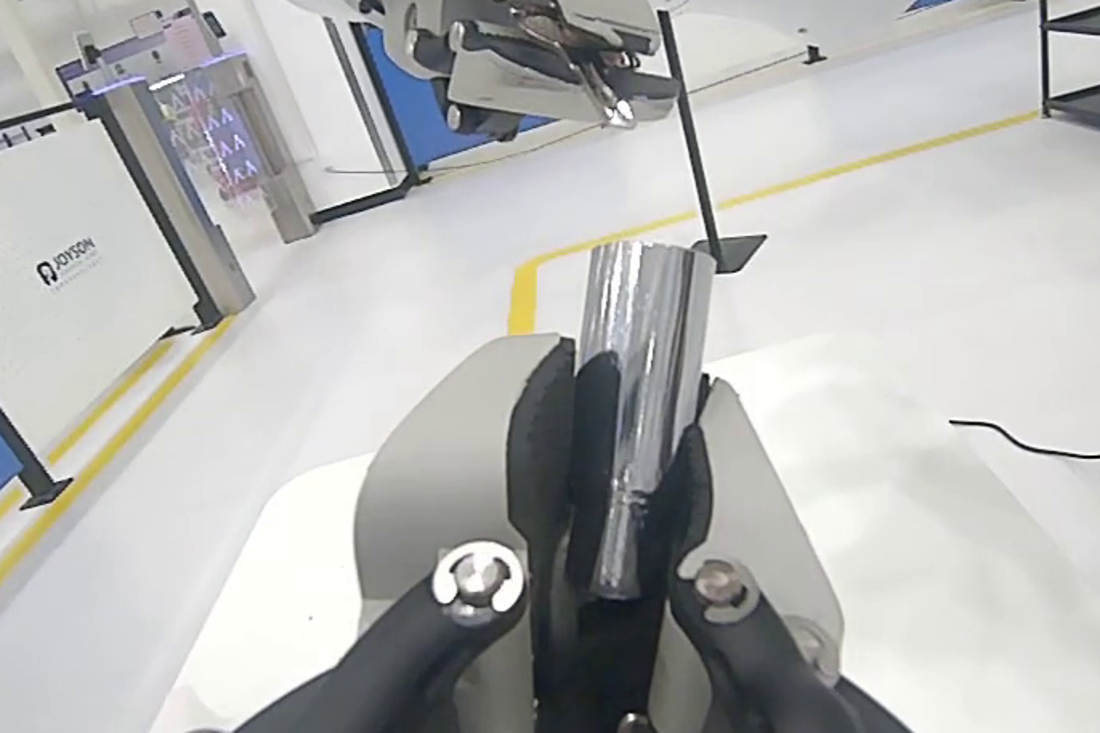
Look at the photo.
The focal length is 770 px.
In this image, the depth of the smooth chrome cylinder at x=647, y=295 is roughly 11.0 centimeters.
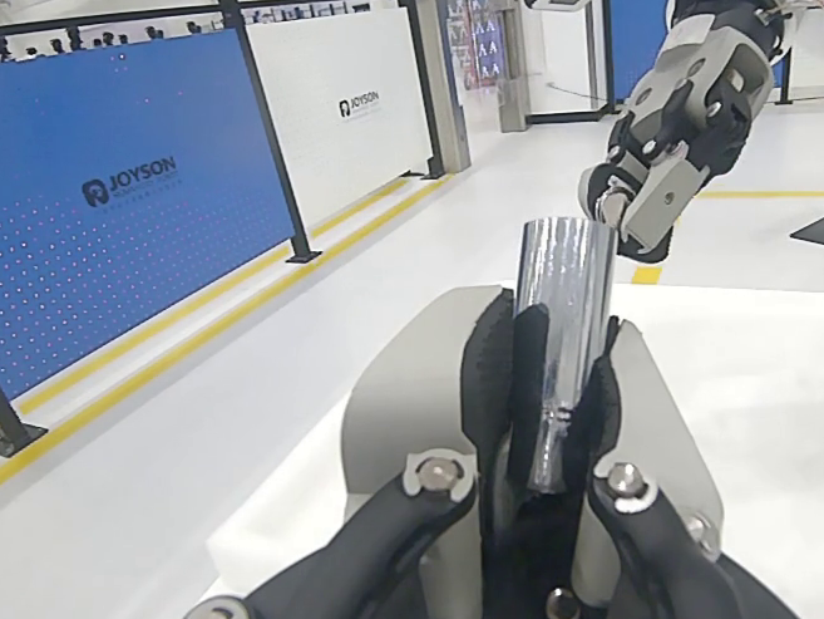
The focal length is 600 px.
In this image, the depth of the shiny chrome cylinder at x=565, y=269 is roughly 11.6 centimeters.
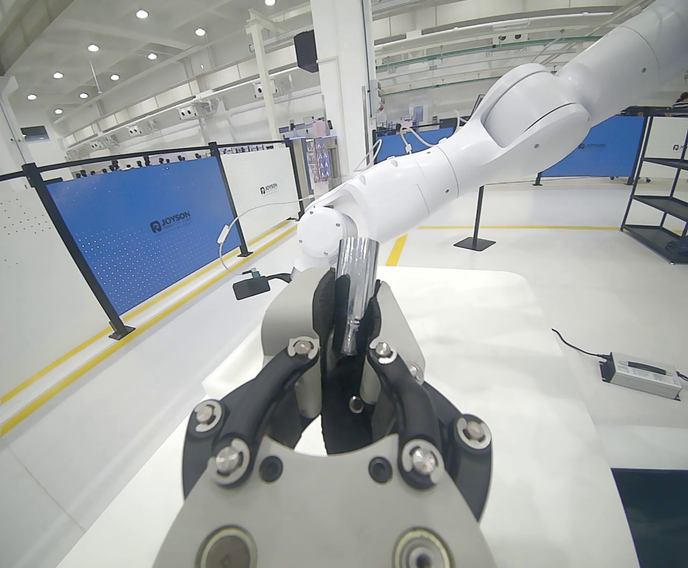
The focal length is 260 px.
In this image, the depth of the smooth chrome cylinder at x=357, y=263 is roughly 12.1 centimeters.
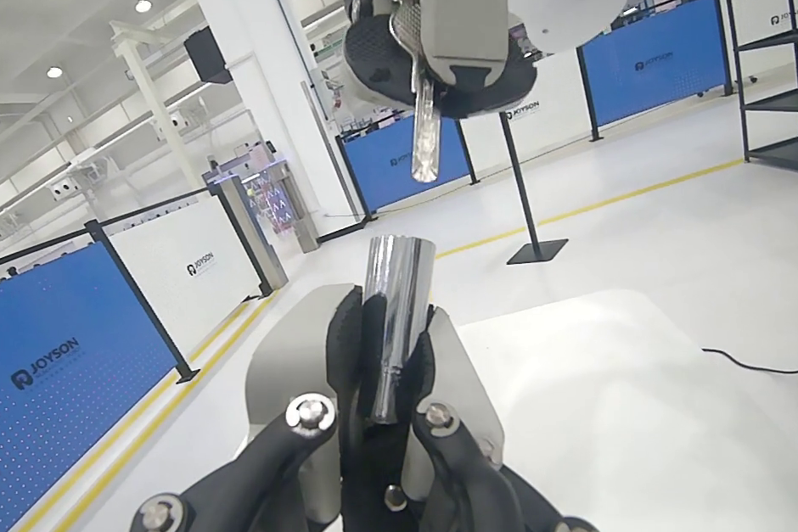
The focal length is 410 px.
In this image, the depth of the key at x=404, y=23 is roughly 11.6 centimeters.
